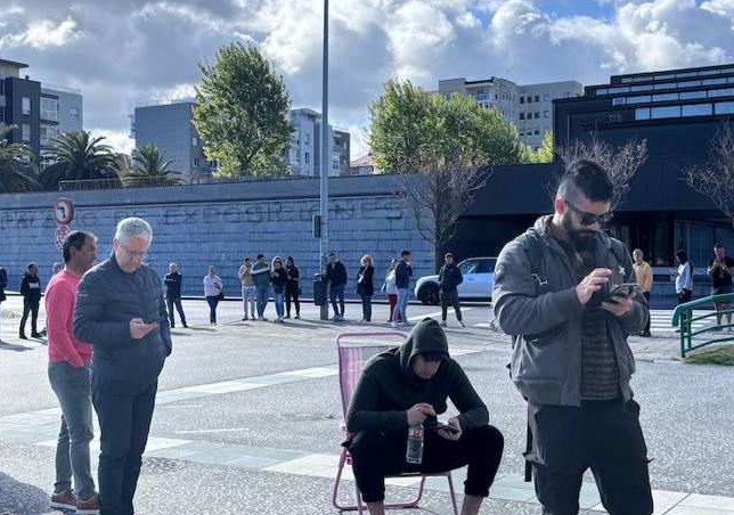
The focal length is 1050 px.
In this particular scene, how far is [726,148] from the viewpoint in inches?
1447

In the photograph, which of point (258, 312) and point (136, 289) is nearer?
point (136, 289)

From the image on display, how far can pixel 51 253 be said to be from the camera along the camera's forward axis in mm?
47880

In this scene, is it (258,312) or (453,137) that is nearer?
(258,312)

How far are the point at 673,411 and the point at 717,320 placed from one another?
8311 millimetres

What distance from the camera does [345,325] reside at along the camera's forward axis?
81.2 ft

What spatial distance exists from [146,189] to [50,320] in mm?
38820

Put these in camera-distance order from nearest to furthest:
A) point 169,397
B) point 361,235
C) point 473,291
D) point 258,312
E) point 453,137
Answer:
1. point 169,397
2. point 258,312
3. point 473,291
4. point 361,235
5. point 453,137

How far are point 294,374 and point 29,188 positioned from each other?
169 ft

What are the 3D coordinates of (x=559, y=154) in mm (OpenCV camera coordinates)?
(7400, -4017, 42108)

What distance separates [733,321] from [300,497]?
14.1 metres

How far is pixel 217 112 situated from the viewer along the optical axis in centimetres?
5575

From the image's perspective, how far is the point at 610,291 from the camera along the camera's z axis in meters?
4.15

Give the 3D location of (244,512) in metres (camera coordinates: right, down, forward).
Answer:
(-0.76, 1.58, 6.48)

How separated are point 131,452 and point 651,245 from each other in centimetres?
3676

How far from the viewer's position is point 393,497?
6998 mm

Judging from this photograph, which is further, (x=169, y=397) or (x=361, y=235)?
(x=361, y=235)

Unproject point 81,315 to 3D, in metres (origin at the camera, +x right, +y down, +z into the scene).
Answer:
(-1.61, 0.33, 5.81)

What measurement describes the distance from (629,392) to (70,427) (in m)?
3.69

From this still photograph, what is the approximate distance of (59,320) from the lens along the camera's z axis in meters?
6.81

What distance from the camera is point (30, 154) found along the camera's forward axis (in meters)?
62.7

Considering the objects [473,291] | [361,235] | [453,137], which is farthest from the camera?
[453,137]

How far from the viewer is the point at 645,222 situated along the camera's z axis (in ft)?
133
